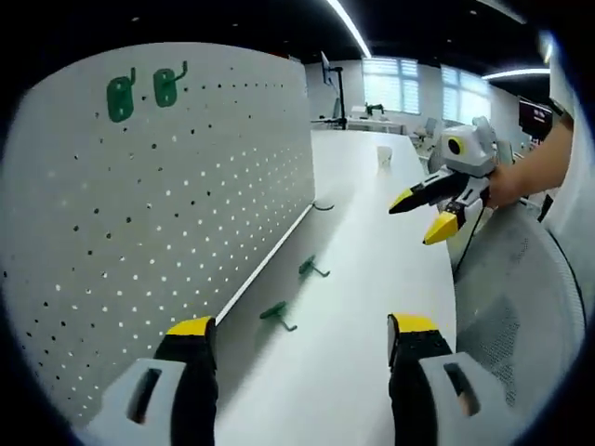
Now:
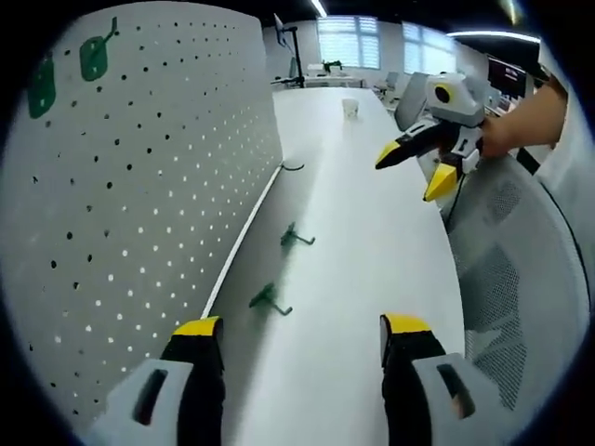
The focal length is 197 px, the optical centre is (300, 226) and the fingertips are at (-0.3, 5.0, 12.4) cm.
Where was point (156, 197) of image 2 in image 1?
[202, 211]
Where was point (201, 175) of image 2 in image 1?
[241, 201]
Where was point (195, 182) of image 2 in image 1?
[235, 206]
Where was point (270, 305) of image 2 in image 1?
[278, 321]
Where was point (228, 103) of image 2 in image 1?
[271, 142]
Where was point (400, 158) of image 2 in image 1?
[413, 205]
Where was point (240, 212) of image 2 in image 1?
[268, 239]
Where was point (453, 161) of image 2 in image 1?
[455, 209]
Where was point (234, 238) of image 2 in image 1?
[258, 261]
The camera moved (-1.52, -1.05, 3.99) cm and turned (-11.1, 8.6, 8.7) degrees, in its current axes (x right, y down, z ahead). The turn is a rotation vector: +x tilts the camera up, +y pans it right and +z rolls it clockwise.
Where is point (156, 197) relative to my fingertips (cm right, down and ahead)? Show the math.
Same point in image 1: (202, 211)
Lens distortion: too large to triangulate
Depth by eye ≈ 14.7 cm
Right of the camera ≈ -13.4 cm
Down from the camera ≈ -2.7 cm
Offset = (right, down, depth) - fingertips = (-13.4, -2.7, 14.7) - (-0.3, 5.0, 12.4) = (-13.1, -7.7, 2.3) cm
Would the fingertips close on that exact spot? no
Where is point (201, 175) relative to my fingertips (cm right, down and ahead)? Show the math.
Same point in image 1: (241, 201)
Lens distortion: too large to triangulate
Depth by eye ≈ 20.8 cm
Right of the camera ≈ -11.8 cm
Down from the camera ≈ -6.2 cm
Offset = (right, down, depth) - fingertips = (-11.8, -6.2, 20.8) - (-0.3, 5.0, 12.4) = (-11.5, -11.2, 8.4) cm
Would the fingertips close on that exact spot? no
